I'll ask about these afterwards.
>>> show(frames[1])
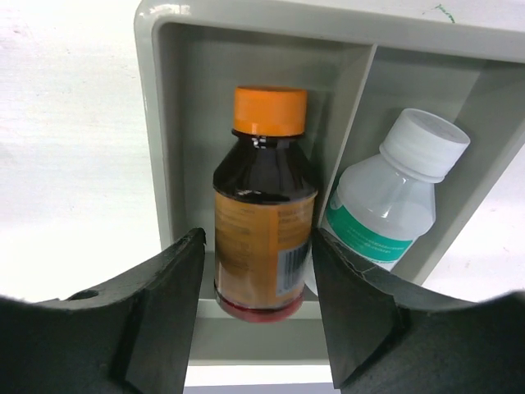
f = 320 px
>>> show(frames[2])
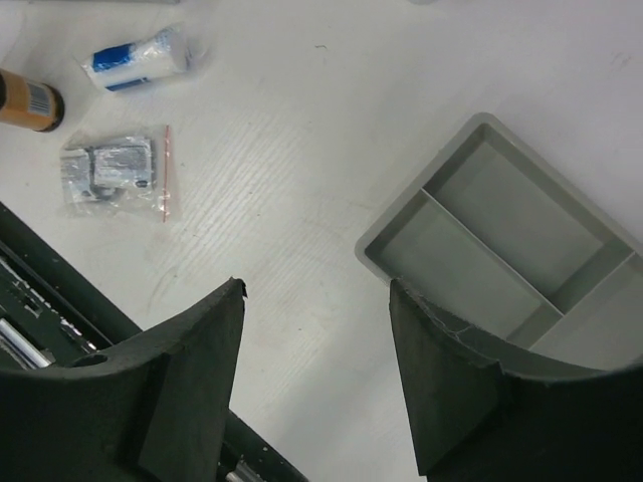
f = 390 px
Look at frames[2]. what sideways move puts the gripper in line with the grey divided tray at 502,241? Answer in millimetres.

right by 149 mm

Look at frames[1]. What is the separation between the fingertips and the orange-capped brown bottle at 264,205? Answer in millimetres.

approx. 30 mm

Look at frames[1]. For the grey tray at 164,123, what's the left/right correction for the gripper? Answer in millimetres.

left by 32 mm

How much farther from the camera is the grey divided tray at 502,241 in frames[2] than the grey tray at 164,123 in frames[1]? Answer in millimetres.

205 mm

